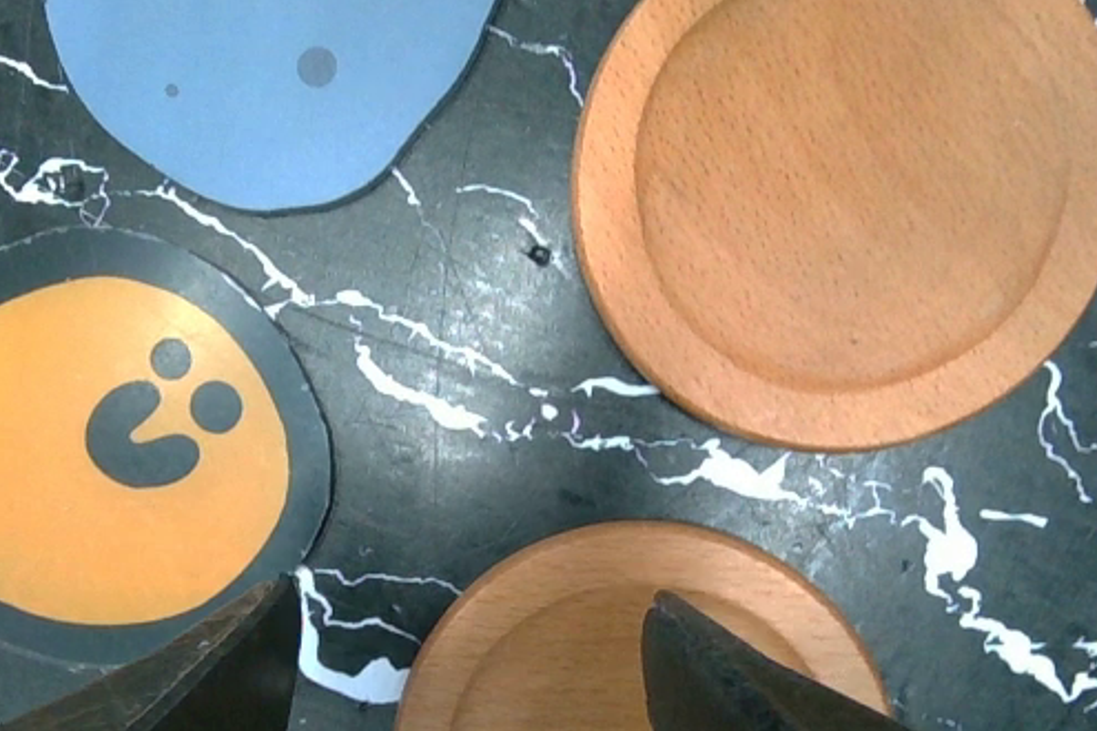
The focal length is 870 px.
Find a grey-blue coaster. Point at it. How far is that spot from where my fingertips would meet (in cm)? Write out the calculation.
Where the fingertips would meet: at (465, 607), depth ≈ 14.9 cm
Grey-blue coaster: at (273, 83), depth ≈ 15.3 cm
Ahead = object depth − fingertip depth = 15.3 − 14.9 = 0.4 cm
Right of the fingertips ≈ -3.4 cm
Down from the fingertips ≈ -9.2 cm
Straight-line distance = √(ahead² + right² + down²) = √(0.4² + (-3.4)² + (-9.2)²) = 9.8 cm
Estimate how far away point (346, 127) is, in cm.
15.3
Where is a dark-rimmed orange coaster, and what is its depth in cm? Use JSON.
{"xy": [96, 437], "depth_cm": 16.3}
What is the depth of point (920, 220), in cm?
14.2
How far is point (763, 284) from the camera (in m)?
0.146
